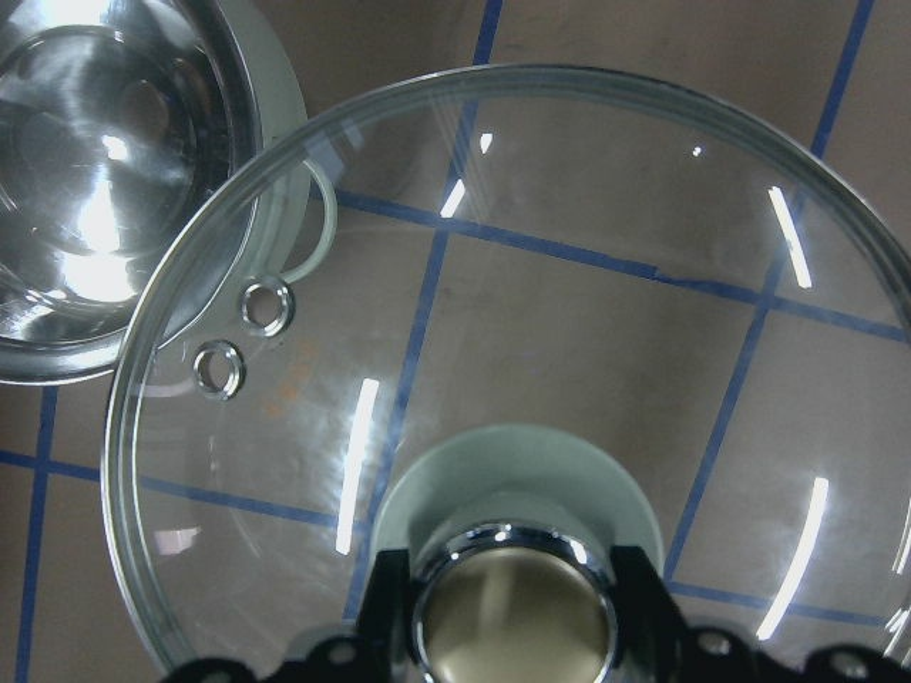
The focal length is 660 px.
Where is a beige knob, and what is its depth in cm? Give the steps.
Position in the image: (514, 612)
Opposite edges: (419, 615), (605, 615)
Size in the image = 605 − 419 = 186 px
True size ≈ 3.6 cm
Distance = focal length × true size ÷ size in the image = 660 × 3.6 ÷ 186 = 12.8 cm
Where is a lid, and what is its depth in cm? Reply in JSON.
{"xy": [590, 255], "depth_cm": 41.7}
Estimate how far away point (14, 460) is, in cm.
47.5
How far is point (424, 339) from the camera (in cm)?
39.6
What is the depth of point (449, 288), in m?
0.410
